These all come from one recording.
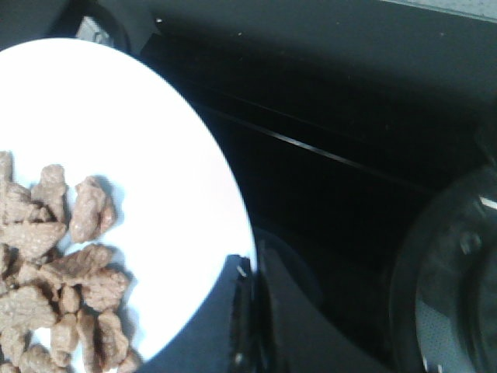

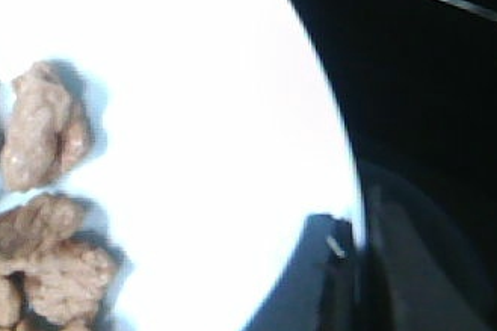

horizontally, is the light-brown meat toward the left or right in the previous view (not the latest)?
left
